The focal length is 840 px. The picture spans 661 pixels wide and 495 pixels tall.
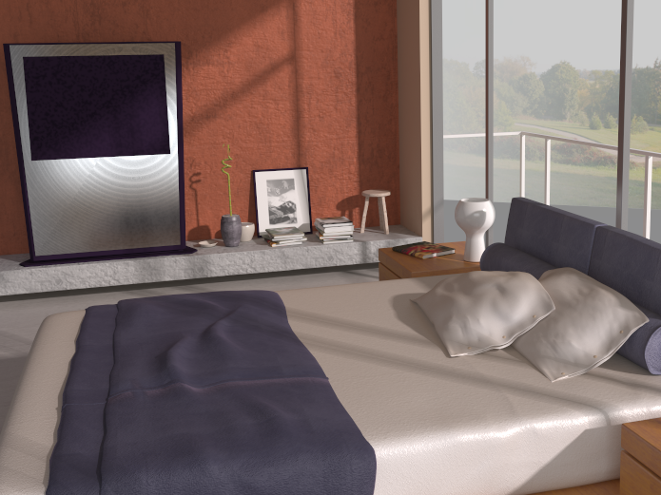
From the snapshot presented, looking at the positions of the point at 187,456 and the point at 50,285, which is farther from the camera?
the point at 50,285

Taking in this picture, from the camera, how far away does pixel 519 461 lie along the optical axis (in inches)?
102

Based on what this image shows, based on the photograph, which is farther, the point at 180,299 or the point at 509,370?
the point at 180,299

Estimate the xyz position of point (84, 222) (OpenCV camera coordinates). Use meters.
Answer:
(-1.79, -0.18, 6.26)

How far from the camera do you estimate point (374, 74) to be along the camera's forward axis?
7.00 m

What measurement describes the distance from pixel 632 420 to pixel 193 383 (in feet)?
4.76

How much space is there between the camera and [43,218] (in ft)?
20.3

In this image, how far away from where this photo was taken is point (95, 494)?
2310 mm

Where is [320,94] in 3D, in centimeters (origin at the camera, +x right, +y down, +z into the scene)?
(-9, -127, 694)

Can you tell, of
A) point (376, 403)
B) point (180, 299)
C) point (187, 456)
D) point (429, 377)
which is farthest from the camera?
point (180, 299)

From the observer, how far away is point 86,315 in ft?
12.6

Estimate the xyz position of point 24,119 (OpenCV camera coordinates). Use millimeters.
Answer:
(-2164, -913, 6074)

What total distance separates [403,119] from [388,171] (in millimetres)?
483

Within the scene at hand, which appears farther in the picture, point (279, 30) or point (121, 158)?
point (279, 30)

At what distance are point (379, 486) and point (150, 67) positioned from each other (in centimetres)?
447

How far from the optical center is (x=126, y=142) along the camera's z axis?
6246mm

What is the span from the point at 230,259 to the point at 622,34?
3.50 metres

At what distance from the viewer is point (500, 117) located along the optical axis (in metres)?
23.3

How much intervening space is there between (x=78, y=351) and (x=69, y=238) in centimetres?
307

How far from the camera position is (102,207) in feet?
20.6

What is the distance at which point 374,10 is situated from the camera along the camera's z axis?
689 cm

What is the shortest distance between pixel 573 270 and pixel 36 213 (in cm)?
414

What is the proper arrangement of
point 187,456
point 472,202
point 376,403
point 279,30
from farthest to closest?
point 279,30, point 472,202, point 376,403, point 187,456
